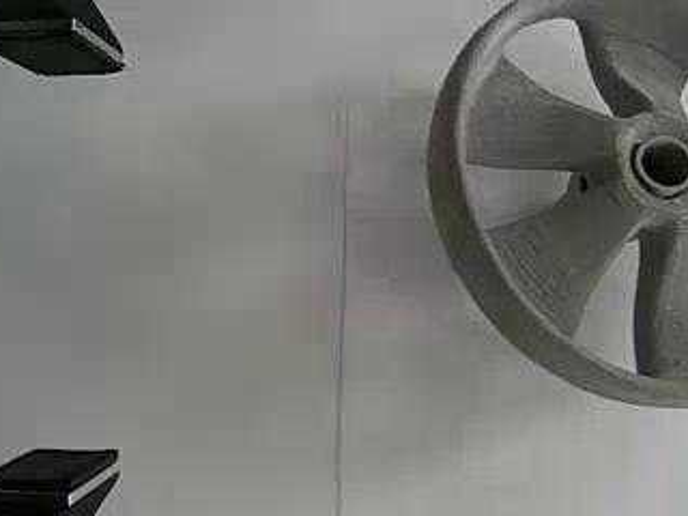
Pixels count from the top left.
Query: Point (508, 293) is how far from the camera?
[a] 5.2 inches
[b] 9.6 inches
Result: b
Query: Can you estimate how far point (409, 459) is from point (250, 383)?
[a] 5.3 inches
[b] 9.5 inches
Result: a
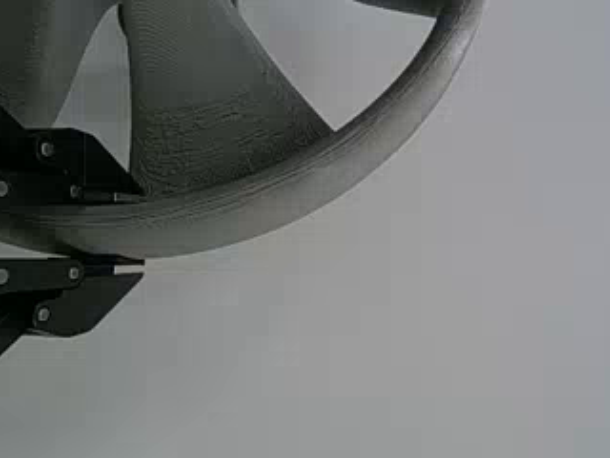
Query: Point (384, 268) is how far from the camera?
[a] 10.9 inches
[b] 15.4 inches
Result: a
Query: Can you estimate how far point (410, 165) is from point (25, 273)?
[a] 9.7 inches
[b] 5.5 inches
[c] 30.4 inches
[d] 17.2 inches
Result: a
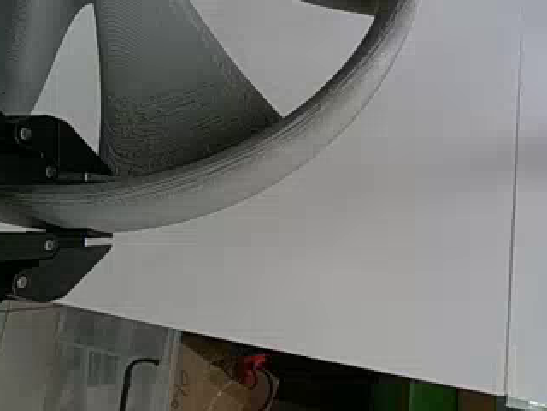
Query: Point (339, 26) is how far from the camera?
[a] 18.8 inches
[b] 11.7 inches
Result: a
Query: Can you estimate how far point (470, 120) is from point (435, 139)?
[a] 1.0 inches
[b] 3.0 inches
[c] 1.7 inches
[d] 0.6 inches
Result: c
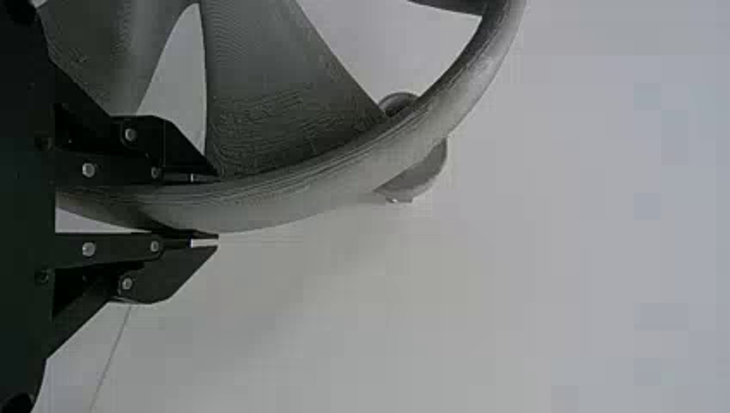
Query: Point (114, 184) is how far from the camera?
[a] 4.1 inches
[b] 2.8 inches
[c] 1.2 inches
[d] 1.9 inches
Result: a
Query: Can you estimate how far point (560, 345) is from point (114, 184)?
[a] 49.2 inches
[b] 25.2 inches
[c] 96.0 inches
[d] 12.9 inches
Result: d
